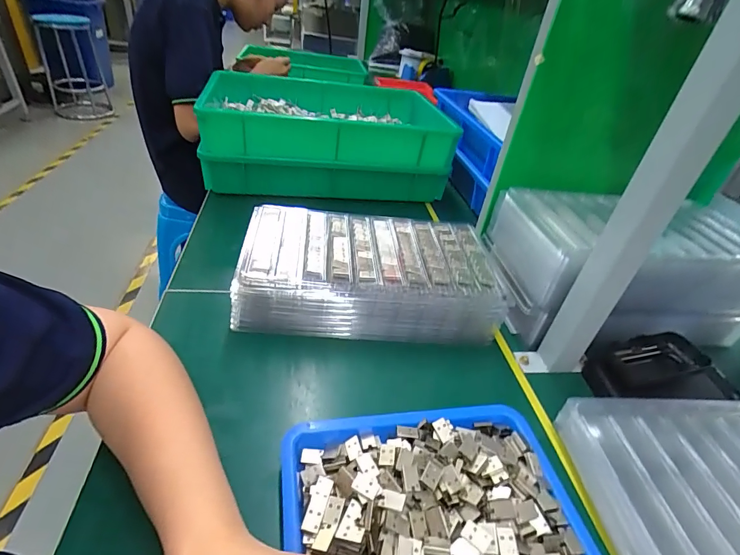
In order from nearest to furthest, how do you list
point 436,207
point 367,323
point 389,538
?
point 389,538
point 367,323
point 436,207

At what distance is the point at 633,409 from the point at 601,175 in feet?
1.354

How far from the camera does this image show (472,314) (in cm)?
44.9

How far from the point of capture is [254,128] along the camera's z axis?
2.050 feet

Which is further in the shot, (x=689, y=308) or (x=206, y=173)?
(x=206, y=173)

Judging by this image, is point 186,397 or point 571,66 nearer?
point 186,397

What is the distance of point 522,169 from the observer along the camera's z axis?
0.624 m

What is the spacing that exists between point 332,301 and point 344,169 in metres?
0.346

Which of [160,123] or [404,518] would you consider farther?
[160,123]

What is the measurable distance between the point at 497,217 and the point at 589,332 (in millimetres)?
193

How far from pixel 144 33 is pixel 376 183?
71.4 centimetres

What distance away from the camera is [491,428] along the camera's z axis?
1.185 ft

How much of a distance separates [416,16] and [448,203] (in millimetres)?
1305

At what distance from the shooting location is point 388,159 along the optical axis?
0.697 metres

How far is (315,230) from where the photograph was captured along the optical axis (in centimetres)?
49.5

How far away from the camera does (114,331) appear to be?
0.312m

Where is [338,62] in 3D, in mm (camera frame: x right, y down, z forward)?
(-113, -783, 1470)

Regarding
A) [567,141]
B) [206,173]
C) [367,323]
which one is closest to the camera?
[367,323]

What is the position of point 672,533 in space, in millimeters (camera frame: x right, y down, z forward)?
(240, 204, 320)

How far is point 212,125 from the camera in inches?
24.41

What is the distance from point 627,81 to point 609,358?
1.164 ft

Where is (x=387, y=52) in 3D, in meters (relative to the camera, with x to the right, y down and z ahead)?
(0.086, -1.086, 1.943)

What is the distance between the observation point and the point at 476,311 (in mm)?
446
